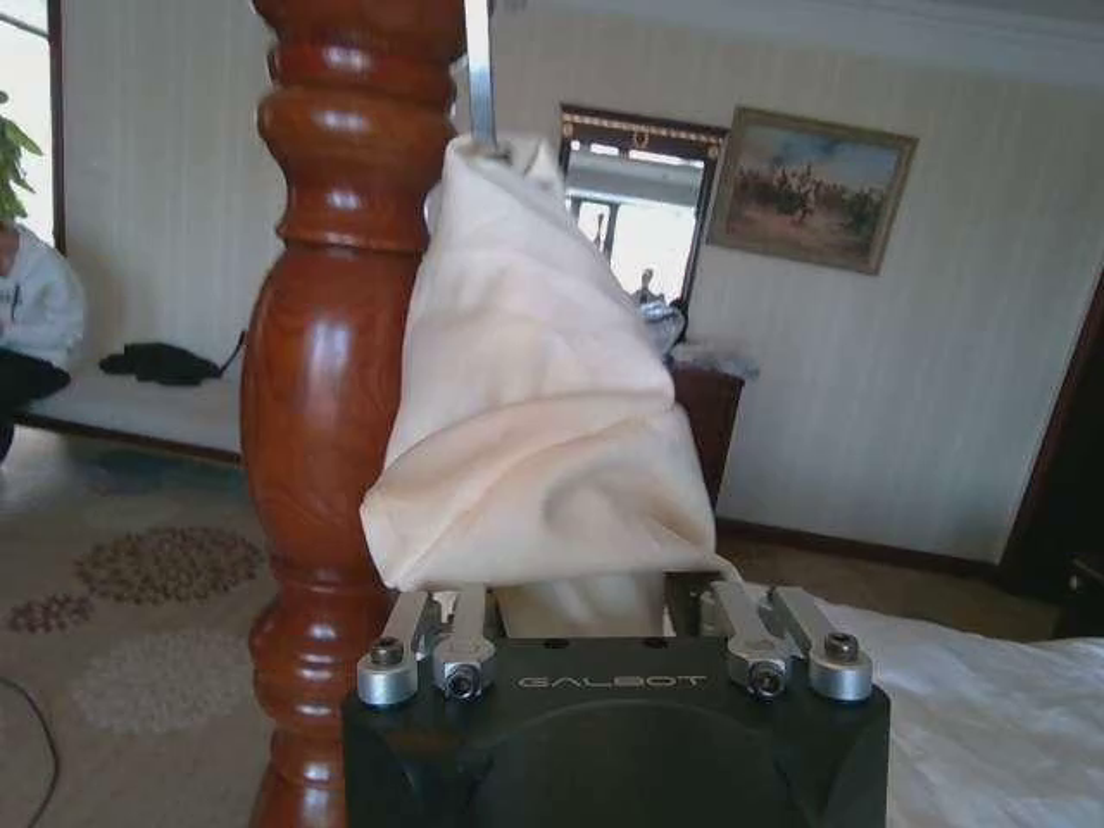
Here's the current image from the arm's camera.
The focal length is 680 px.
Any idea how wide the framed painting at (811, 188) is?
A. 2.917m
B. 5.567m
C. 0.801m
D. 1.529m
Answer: C
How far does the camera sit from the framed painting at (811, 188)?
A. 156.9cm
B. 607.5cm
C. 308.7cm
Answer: C
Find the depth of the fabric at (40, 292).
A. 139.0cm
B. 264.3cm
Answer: B
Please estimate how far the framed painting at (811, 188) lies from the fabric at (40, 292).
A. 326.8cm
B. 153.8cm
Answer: A
